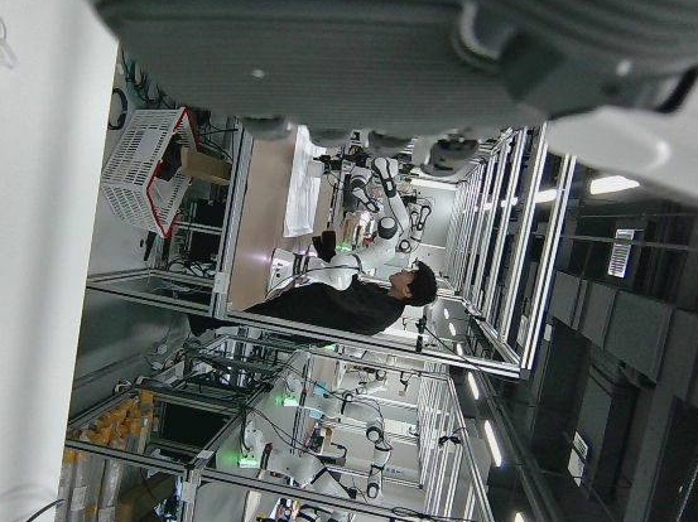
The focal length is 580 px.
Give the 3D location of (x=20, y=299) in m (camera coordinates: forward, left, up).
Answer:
(0.954, 0.545, -0.064)

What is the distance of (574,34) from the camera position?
0.079 metres

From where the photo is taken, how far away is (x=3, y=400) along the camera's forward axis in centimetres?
95.2

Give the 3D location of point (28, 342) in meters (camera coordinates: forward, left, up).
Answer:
(0.977, 0.546, -0.139)

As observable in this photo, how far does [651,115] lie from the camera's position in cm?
9.6

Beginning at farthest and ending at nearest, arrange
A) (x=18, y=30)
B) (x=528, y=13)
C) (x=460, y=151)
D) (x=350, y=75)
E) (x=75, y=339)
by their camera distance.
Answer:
(x=75, y=339) > (x=18, y=30) > (x=460, y=151) > (x=350, y=75) > (x=528, y=13)

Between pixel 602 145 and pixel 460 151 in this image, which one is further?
pixel 460 151

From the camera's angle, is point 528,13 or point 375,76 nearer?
point 528,13

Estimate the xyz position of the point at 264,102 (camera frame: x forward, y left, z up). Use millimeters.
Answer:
(112, 16, 30)

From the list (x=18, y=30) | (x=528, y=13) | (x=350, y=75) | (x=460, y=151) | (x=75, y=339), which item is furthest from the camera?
(x=75, y=339)

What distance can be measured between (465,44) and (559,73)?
0.049 ft

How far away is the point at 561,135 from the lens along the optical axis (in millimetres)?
104

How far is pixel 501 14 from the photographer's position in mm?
81

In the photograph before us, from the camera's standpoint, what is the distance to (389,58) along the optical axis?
96mm

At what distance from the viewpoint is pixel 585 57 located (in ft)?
0.269

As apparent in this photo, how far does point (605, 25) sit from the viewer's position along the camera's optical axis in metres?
0.077

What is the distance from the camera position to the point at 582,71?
85mm

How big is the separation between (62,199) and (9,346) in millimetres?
260

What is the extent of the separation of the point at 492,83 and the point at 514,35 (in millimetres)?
15

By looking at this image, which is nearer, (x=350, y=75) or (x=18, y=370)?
(x=350, y=75)

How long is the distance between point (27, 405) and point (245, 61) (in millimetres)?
1082

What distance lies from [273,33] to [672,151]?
70mm
